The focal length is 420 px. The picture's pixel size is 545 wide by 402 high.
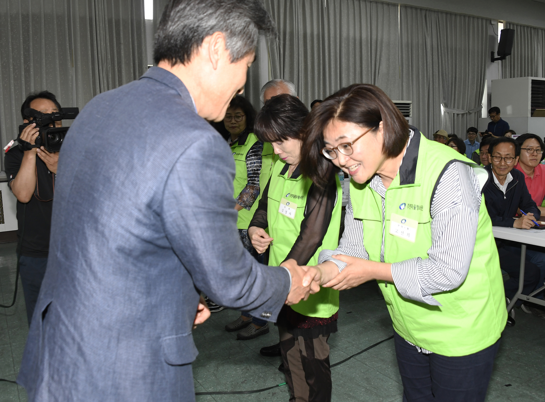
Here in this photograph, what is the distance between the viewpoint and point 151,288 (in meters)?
0.78

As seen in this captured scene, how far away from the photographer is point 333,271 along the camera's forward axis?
50.6 inches

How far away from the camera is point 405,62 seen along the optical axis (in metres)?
8.69

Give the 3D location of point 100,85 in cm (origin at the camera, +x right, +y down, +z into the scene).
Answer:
(-250, -168, 618)

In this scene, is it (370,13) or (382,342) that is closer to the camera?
(382,342)

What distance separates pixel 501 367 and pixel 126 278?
7.97 ft

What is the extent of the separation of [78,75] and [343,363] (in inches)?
217

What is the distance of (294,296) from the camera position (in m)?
1.10

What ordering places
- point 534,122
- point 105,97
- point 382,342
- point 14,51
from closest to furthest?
point 105,97 < point 382,342 < point 14,51 < point 534,122

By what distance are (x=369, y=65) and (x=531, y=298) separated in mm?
6239

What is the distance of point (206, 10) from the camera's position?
84 centimetres

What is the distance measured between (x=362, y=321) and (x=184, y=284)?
2530 millimetres

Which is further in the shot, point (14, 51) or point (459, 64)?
point (459, 64)

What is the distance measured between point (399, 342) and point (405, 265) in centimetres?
38

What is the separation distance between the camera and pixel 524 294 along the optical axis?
127 inches

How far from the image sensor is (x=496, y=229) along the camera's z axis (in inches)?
115

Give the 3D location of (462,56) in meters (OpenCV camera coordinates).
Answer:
(4.17, -3.17, 9.33)

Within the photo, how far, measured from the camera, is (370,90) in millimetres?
1157

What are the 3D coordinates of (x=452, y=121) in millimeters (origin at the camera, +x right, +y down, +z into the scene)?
(3930, -1733, 9266)

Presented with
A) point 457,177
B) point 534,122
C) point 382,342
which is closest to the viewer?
point 457,177

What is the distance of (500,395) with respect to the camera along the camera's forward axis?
2.15m

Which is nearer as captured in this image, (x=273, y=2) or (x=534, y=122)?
(x=273, y=2)

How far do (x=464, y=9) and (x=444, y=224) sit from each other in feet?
31.8
